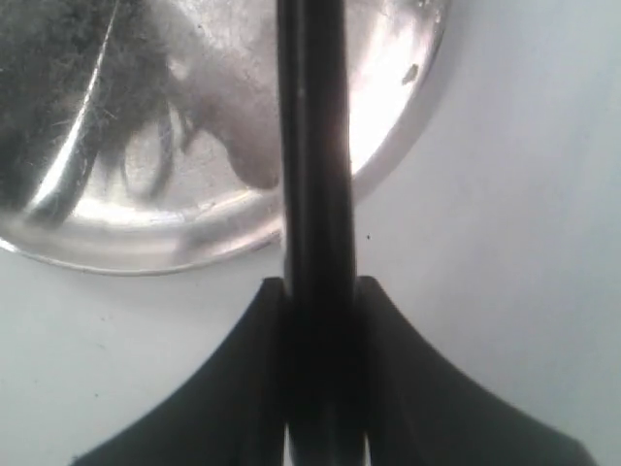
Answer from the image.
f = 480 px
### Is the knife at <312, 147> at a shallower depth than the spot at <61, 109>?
yes

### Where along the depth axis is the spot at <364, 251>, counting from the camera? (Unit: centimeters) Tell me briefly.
In this image, the depth of the spot at <364, 251> is roughly 20.5 cm.

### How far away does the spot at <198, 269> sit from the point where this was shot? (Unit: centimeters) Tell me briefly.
Looking through the camera, the spot at <198, 269> is about 21.2 cm away.

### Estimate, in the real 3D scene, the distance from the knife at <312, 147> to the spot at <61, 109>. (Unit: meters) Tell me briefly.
The Euclidean distance from the knife at <312, 147> to the spot at <61, 109> measures 0.158 m.

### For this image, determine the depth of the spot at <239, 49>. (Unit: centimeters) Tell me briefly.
The estimated depth of the spot at <239, 49> from the camera is 20.3 cm.

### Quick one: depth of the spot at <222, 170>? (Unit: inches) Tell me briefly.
The estimated depth of the spot at <222, 170> from the camera is 8.1 in.

